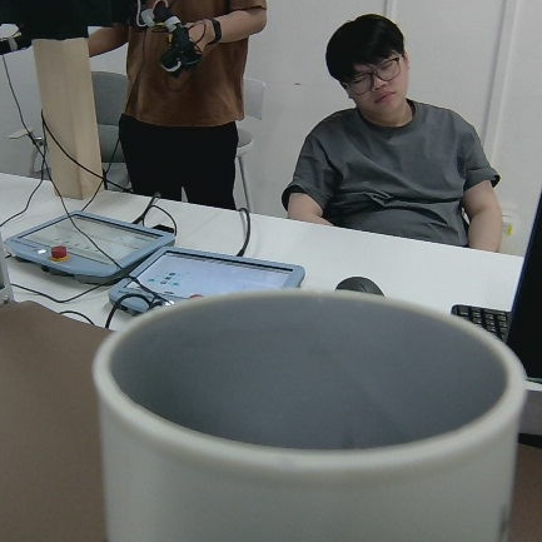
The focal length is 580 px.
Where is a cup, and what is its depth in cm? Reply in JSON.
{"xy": [282, 416], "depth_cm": 15.6}
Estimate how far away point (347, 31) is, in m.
1.465
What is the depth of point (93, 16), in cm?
128.5
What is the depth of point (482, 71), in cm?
218.7
